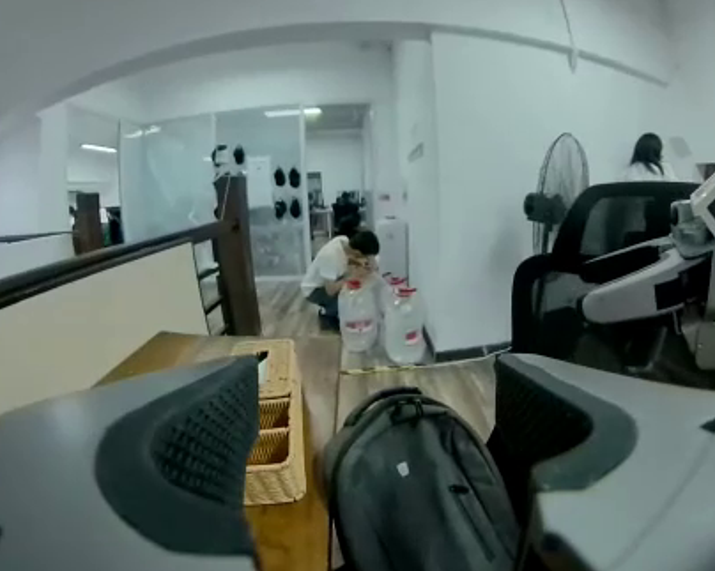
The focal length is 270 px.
Range to pixel [370, 7], in m? Leave out the unit.
1.004
Camera distance of pixel [269, 444], in m? Leave out the unit.
0.376
Report the depth value at pixel [340, 435]. Report lengths in m. Leave out the unit.
0.414
does pixel [255, 214] exceed 5 m in distance from the camera
Yes or no?
No.
Would pixel [365, 333] be farther from the viewpoint than pixel [264, 94]? Yes or no?
No.
Can you tell how far pixel [583, 108] is from the camera, in m? Leave out the unit.
1.192
Give me the direct distance from pixel [340, 435] to pixel [583, 108]. Report lengths in m. Leave out the unit.
2.229
